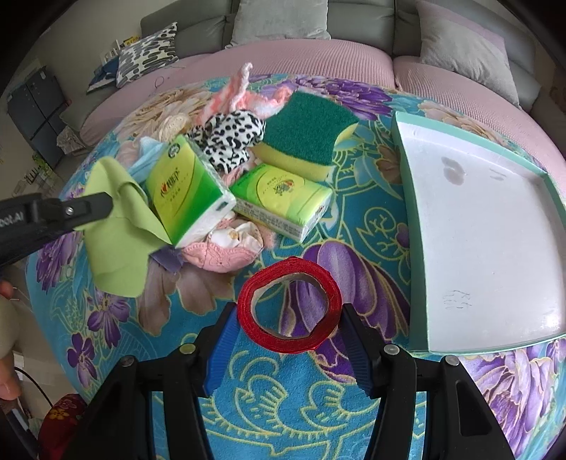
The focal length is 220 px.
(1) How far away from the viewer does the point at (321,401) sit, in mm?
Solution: 109
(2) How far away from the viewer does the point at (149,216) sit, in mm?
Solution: 114
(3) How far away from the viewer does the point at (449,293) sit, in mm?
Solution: 123
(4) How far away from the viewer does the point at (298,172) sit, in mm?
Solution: 166
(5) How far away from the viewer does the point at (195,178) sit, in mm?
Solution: 112
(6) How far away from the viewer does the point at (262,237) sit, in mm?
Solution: 152
